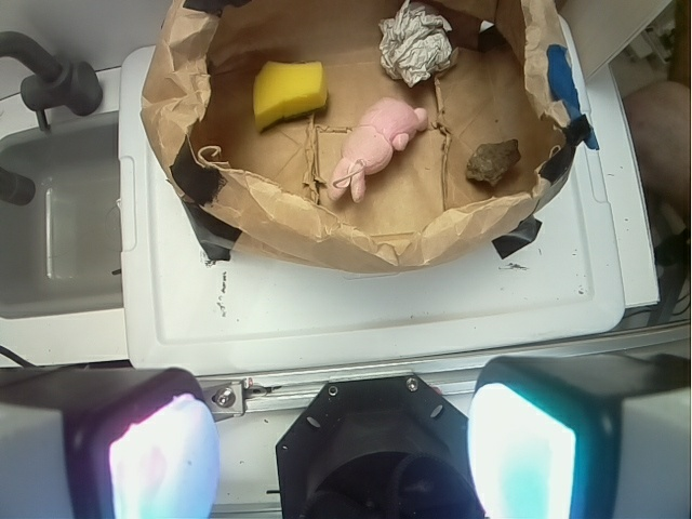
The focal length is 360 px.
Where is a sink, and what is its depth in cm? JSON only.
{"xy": [53, 216], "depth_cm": 33.0}
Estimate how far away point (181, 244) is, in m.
0.294
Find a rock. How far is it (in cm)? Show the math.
Location: (493, 161)
Edges: (473, 180), (513, 138)
Apparent size = √((513 - 473)² + (180 - 138)²) = 58 px
True size ≈ 4.3 cm
Depth = focal length · true size / apparent size = 360 · 4.3 / 58 = 26.7 cm
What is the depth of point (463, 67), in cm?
29.7
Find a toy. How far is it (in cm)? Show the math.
Location: (378, 140)
Edges: (329, 195), (409, 104)
Apparent size = √((409 - 329)² + (195 - 104)²) = 121 px
True size ≈ 9.0 cm
Depth = focal length · true size / apparent size = 360 · 9.0 / 121 = 26.8 cm
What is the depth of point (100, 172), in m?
0.330
